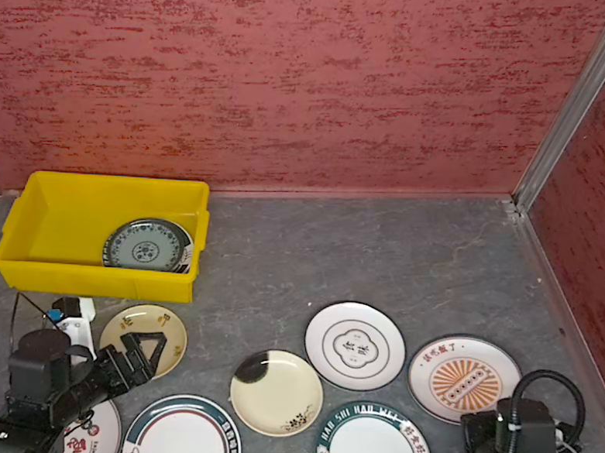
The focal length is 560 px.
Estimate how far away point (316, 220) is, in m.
1.215
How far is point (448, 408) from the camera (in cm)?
91.3
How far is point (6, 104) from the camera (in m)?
1.107
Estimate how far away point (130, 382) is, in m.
0.717
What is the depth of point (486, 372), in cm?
94.4
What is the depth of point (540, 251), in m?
1.229
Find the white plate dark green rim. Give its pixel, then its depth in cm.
(184, 262), 110.5 cm
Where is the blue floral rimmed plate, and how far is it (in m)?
(135, 244), 1.138 m
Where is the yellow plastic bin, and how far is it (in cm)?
(57, 227), 118.3 cm
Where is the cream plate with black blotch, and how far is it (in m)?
(273, 393), 0.938 m
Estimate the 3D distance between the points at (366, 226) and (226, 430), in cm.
54.6
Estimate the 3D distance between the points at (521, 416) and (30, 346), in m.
0.570
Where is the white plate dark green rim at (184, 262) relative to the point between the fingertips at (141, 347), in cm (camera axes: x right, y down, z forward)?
3.9, -11.6, 28.5
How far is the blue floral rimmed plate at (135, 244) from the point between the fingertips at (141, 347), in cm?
35.9
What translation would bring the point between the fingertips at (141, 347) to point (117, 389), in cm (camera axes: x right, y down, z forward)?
-1.5, 3.7, -9.9
